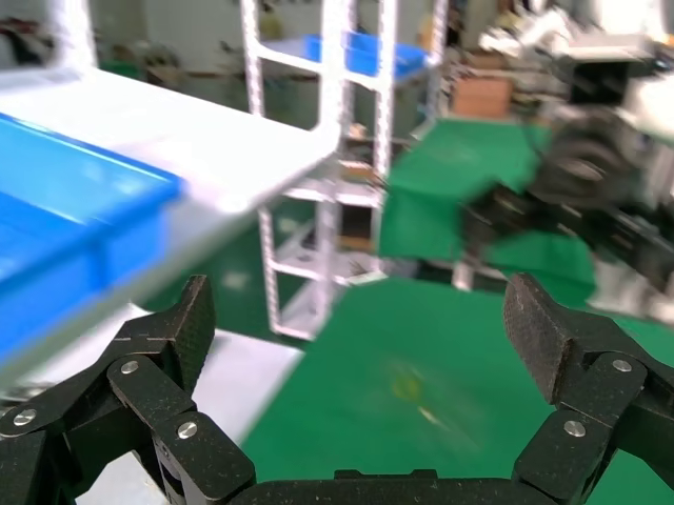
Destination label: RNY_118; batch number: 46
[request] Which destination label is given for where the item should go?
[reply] The destination label is RNY_118.
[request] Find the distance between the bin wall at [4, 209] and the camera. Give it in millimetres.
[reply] The estimated depth of the bin wall at [4, 209] from the camera is 375mm.
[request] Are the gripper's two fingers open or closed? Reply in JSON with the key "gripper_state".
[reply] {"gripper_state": "open"}
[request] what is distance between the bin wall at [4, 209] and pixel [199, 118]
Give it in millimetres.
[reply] The distance of the bin wall at [4, 209] from pixel [199, 118] is about 356mm.
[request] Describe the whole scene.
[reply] Two black gripper fingers frame the bottom of the view, with a green surface between them. On the left a blue plastic bin sits on a white surface, and white metal shelving stands behind it. Another black robotic arm is blurred on the right, and the background is cluttered.
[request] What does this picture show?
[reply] A view from a robot's wrist past its black gripper fingers, looking out over a workspace with green surfaces, white shelving and blue plastic bins.
